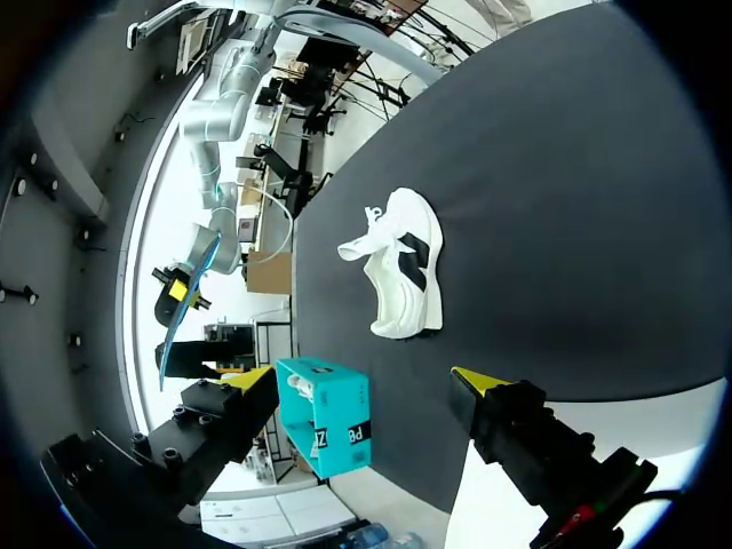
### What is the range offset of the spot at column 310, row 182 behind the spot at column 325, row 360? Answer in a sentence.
The spot at column 310, row 182 sits deeper in the scene than the spot at column 325, row 360, by 169.3 cm.

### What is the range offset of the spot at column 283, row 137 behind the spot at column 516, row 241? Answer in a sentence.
The spot at column 283, row 137 sits deeper in the scene than the spot at column 516, row 241, by 338.4 cm.

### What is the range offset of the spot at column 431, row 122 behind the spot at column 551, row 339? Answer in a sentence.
The spot at column 431, row 122 sits deeper in the scene than the spot at column 551, row 339, by 19.9 cm.

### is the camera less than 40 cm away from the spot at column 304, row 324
No.

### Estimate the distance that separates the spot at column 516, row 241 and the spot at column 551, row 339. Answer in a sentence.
The direct distance between the spot at column 516, row 241 and the spot at column 551, row 339 works out to 14.9 cm.

